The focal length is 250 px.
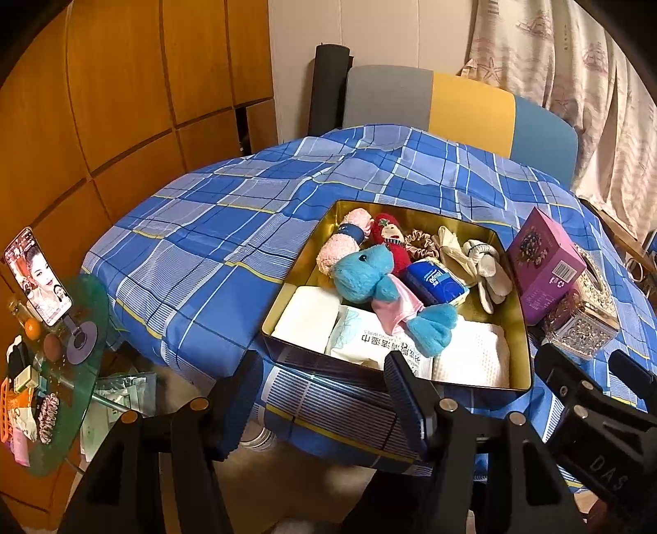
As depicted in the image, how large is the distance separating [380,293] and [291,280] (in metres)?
0.10

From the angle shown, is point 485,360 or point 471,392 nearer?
point 471,392

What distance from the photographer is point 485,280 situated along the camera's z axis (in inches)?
11.66

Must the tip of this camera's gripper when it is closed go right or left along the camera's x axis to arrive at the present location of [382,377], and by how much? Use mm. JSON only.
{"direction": "right", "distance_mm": 52}

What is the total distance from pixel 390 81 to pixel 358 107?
0.20m

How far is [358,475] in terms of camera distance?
0.59 meters

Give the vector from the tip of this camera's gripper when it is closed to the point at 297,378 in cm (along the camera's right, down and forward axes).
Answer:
(-2.6, 5.9, 11.8)

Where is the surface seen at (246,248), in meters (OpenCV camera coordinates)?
(-0.125, -0.063, 0.397)

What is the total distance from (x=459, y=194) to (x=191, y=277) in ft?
1.93

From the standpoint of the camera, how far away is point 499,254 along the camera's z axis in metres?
0.31

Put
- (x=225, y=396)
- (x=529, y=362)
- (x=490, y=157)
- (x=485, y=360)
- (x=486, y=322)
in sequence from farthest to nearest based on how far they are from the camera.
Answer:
1. (x=490, y=157)
2. (x=486, y=322)
3. (x=485, y=360)
4. (x=529, y=362)
5. (x=225, y=396)

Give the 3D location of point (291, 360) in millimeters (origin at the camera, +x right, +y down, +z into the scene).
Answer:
(-31, 72, 241)

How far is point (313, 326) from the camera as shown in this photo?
26.6 cm

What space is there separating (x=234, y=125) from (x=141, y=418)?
1.29m

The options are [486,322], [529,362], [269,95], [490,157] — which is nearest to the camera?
[529,362]

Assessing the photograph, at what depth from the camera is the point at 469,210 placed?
0.47m

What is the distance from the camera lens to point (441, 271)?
0.969 feet

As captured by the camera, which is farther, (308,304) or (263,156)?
(263,156)

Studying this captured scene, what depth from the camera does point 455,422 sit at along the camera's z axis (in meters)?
0.06

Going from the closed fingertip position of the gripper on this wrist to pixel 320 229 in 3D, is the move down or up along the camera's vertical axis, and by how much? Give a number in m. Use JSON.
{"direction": "up", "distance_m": 0.116}

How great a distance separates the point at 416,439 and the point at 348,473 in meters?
0.73

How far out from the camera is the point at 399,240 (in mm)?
328

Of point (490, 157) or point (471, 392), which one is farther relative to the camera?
point (490, 157)

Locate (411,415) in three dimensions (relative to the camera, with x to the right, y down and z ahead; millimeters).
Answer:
(31, 45, 76)

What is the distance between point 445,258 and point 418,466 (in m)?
0.27

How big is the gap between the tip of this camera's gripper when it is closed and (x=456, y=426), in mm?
81

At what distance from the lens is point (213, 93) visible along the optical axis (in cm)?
76.9
